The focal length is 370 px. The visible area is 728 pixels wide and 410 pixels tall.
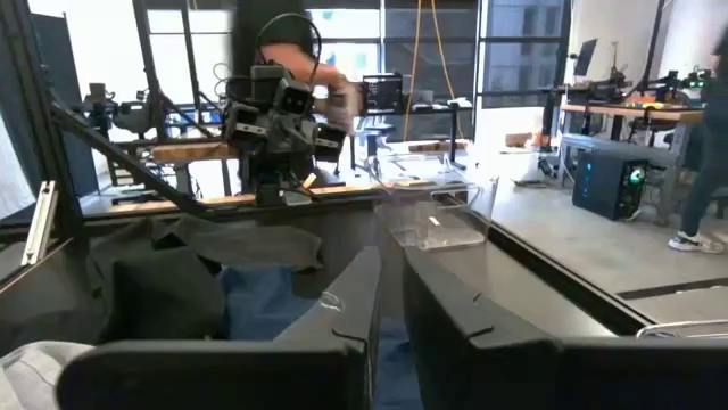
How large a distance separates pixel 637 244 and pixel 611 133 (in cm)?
136.8

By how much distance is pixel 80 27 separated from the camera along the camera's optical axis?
304.2 cm

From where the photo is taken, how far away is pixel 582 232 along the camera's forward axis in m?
2.705

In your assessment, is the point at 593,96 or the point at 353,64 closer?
the point at 593,96

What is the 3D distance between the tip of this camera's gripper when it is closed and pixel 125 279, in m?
0.332

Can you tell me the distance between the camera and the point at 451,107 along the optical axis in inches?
172.27

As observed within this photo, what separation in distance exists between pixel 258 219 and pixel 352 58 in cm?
436.0

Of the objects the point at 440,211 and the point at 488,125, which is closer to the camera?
the point at 440,211

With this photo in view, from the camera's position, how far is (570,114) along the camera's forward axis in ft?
12.090

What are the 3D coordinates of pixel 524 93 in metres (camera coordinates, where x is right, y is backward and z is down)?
(2.177, -4.915, -1.431)

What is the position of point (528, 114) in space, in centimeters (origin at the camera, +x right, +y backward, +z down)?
(225.1, -498.0, -117.3)

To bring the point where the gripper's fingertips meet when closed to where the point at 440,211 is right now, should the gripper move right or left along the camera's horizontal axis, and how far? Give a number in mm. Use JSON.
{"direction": "right", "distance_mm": 109}

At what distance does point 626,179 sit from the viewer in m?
2.837

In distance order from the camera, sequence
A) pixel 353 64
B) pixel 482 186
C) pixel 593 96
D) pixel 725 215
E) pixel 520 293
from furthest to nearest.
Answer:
1. pixel 353 64
2. pixel 593 96
3. pixel 725 215
4. pixel 482 186
5. pixel 520 293

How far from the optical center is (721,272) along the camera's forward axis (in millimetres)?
2098

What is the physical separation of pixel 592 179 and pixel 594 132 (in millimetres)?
685

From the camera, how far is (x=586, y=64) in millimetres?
3918

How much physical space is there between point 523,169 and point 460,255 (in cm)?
421.7

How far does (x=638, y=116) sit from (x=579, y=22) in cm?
205.0

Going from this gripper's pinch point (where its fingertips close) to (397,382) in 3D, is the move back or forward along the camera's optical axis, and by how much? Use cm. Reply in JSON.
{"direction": "forward", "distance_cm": 17.8}

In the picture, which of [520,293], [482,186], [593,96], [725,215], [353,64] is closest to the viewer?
[520,293]

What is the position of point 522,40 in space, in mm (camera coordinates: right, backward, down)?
(2089, -4770, -2086)

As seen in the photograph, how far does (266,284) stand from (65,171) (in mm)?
499

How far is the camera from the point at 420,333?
0.086 m

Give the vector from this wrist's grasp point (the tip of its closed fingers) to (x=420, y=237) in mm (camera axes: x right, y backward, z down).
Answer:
(80, -466, 37)

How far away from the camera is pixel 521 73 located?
4.860m
